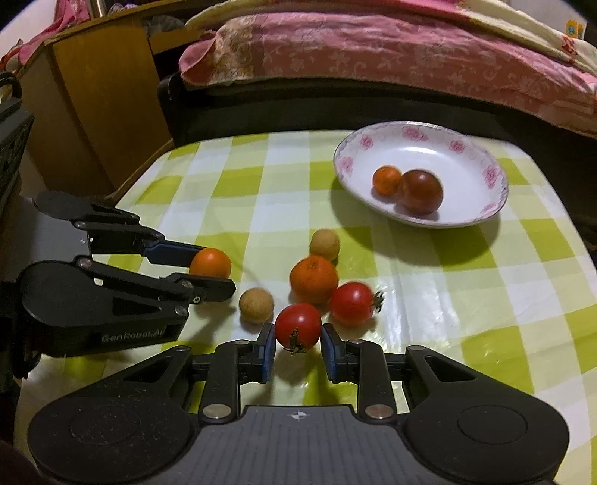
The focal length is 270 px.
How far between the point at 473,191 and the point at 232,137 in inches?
12.83

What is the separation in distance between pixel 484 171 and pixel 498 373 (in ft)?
0.683

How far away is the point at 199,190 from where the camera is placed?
30.8 cm

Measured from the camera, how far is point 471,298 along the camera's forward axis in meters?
0.181

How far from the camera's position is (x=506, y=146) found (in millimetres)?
284

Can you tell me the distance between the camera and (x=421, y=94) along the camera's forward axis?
295 mm

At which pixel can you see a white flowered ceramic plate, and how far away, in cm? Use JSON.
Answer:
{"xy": [485, 175], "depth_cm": 23.6}

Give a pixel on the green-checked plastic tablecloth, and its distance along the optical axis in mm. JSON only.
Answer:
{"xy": [238, 194], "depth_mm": 293}

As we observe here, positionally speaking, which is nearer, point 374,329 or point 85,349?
point 85,349

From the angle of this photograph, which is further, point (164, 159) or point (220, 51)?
point (164, 159)

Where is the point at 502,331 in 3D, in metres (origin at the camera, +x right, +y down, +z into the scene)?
(0.148, 0.050, 0.159)

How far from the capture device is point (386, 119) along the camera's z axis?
1.077ft

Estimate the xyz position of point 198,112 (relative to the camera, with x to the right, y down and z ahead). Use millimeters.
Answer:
(-158, -234, 363)

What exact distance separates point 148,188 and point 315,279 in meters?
0.280

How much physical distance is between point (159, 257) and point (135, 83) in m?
0.787

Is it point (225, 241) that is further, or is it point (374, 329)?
point (225, 241)

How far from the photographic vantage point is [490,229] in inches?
8.53

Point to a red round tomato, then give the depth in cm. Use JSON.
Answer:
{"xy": [298, 325], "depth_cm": 13.6}

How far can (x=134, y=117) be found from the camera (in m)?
0.633

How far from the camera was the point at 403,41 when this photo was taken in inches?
9.84
